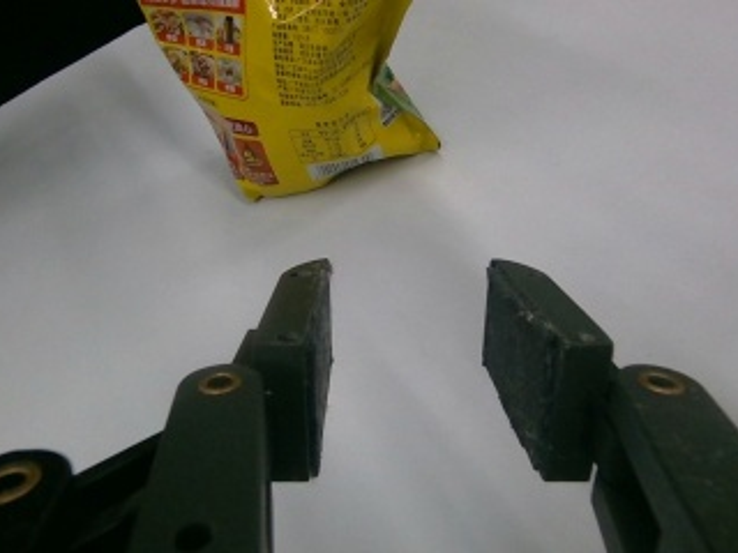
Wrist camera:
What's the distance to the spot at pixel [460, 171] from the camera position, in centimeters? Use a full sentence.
The range from the camera to the spot at pixel [460, 171] is 22.7cm.

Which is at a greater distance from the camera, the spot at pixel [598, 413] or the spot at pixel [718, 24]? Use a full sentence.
Ranking the spot at pixel [598, 413] and the spot at pixel [718, 24] by depth, the farther comes out as the spot at pixel [718, 24].

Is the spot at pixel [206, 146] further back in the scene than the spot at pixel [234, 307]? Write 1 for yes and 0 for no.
1

